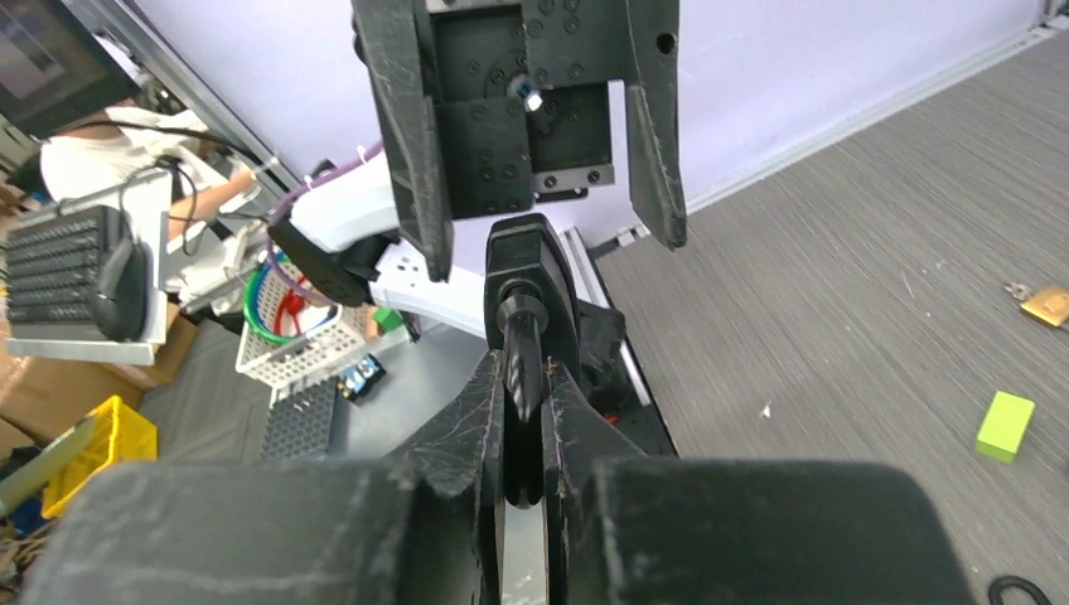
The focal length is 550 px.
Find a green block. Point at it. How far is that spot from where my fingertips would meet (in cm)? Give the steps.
Where the fingertips would meet: at (526, 365), depth ≈ 14.9 cm
Green block: at (1004, 427), depth ≈ 43.8 cm
Forward = object depth - fingertip depth = 43.8 - 14.9 = 28.9 cm
Right of the fingertips ≈ 38.2 cm
Down from the fingertips ≈ 8.4 cm
Distance = √(forward² + right² + down²) = √(28.9² + 38.2² + 8.4²) = 48.6 cm
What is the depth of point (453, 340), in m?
0.825
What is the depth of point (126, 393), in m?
2.867
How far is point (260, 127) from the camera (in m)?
0.646
